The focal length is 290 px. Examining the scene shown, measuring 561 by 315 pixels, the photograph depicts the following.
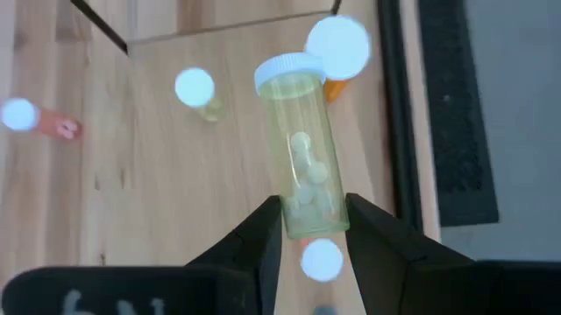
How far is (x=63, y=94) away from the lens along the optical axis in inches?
11.87

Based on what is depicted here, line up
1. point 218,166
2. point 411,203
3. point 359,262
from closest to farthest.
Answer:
1. point 359,262
2. point 218,166
3. point 411,203

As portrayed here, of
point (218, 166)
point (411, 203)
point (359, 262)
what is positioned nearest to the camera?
point (359, 262)

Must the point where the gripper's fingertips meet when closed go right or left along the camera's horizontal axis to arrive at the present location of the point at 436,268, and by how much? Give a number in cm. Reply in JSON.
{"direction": "right", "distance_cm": 2.0}

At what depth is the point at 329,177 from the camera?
98mm

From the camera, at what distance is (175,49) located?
264 mm

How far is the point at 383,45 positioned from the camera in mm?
316

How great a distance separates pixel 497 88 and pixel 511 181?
40.5 cm

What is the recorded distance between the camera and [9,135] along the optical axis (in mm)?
294

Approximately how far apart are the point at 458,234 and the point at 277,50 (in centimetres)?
119.5

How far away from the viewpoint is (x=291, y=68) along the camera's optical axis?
0.100 m

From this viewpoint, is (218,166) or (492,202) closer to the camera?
(218,166)

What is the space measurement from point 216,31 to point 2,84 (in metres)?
0.242

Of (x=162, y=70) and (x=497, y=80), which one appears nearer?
(x=162, y=70)

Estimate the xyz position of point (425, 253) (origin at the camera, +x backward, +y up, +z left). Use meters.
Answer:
(-0.063, -0.021, -0.032)

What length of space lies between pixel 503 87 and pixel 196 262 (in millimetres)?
1565

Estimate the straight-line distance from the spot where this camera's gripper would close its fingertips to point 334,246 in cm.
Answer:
8.9

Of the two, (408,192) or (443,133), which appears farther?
(443,133)

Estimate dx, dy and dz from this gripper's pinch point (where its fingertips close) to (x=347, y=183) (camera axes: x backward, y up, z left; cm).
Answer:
(-14.4, -0.3, -4.6)

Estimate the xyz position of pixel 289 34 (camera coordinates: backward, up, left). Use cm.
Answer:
(-27.0, 11.8, -0.6)

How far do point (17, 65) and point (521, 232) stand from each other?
5.130 feet

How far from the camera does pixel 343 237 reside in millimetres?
249

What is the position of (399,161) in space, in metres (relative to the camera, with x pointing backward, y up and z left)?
(-0.287, -0.002, -0.117)

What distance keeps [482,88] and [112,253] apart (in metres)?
1.460

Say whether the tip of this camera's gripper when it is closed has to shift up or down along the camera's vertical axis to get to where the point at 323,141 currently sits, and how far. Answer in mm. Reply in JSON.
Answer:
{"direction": "up", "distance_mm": 25}

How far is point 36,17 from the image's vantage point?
311mm

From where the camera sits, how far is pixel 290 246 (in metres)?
0.246
